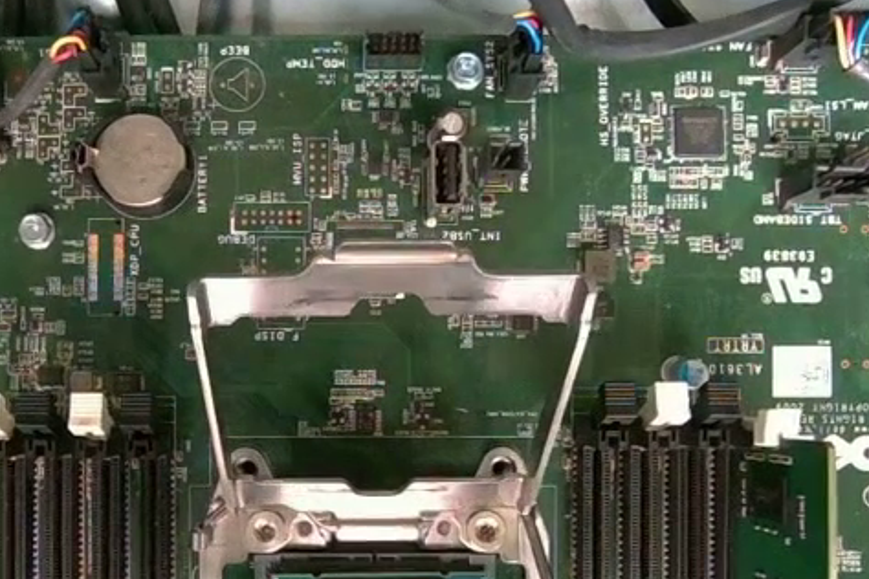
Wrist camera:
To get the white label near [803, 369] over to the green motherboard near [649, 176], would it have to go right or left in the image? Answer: left
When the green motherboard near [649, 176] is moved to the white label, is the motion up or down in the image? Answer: down
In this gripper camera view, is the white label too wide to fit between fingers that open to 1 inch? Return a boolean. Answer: False
